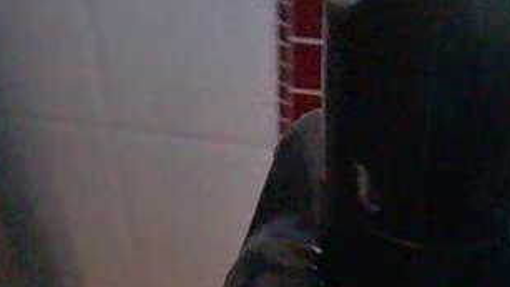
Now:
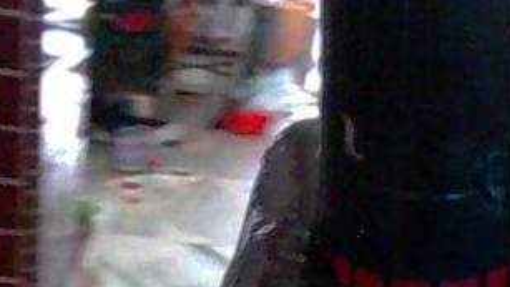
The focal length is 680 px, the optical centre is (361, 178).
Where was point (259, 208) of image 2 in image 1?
on the gripper
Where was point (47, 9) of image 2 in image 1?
out of view
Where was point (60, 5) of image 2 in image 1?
out of view
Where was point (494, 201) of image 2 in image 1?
on the gripper
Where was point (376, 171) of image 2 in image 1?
on the gripper
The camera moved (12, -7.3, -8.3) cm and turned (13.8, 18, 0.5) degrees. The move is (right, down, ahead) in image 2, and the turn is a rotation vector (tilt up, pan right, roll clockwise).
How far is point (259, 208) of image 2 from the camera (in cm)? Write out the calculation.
Match in image 1: it moves with the camera, so can't triangulate
Depth by eye ≈ 7.9 cm
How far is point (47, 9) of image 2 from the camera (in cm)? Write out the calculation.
Match in image 1: out of view, so can't triangulate
Depth by eye ≈ 55.2 cm
